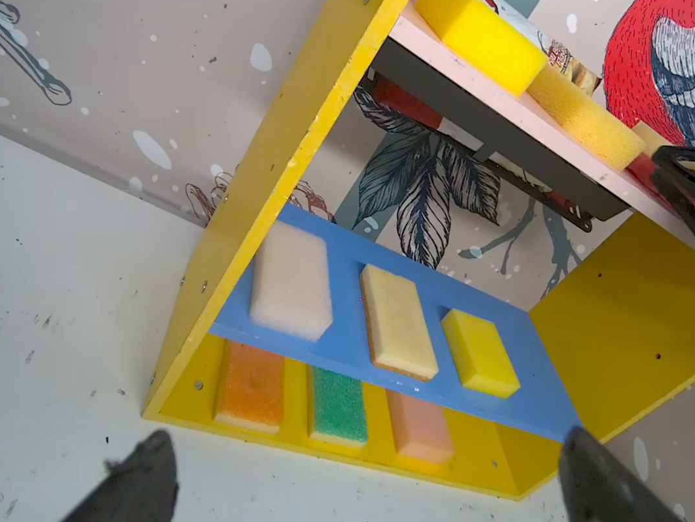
(1) Along the approach direction, how far is the pale yellow sponge at (400, 345) past the fingertips (inches)? Leave out the unit.
Solution: 11
(2) So is the orange sponge at (253, 370) left of the fingers, or right of them?
Solution: left
(3) how far till the fingertips are even with the orange sponge at (253, 370)
Use inches. Leave out the unit.
Solution: 11
(4) In this picture, the pale yellow sponge at (400, 345) is left of the gripper or right?
Solution: right
